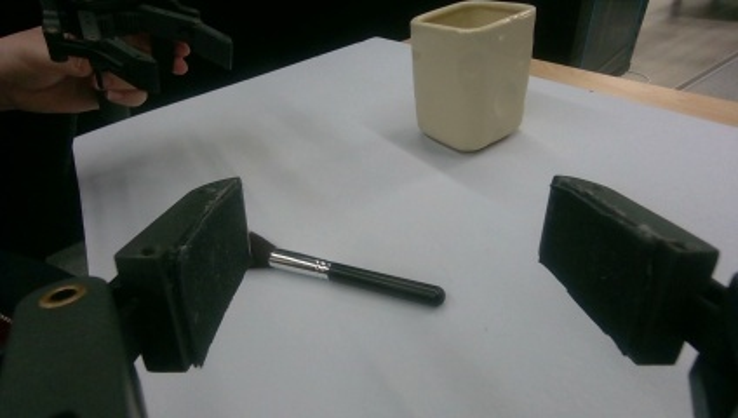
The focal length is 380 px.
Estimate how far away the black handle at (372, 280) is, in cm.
23.8
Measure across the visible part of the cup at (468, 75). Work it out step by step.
Real span ≈ 9.7 cm
Edge pixels: (413, 75), (528, 75)
Apparent span = 528 − 413 = 115 px
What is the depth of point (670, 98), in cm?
41.4
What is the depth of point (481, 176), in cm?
31.6
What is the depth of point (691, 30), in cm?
236.3
